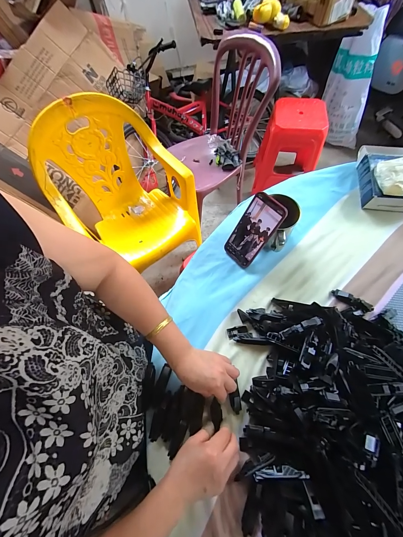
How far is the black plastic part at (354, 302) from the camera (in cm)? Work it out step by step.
Opposite edges: (331, 291), (371, 311)
Real span across the view ~ 9.4 cm
Apparent span = sqrt((371 - 331)**2 + (311 - 291)**2) = 45 px
Focal length ~ 230 px
Distance from the camera = focal length * real span / apparent span = 230 * 9.4 / 45 = 48.0 cm
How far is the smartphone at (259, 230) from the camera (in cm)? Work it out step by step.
Opposite edges: (275, 200), (232, 259)
Real span across the view ~ 15.8 cm
Apparent span = sqrt((275 - 232)**2 + (259 - 200)**2) = 73 px
Distance from the camera = focal length * real span / apparent span = 230 * 15.8 / 73 = 49.8 cm
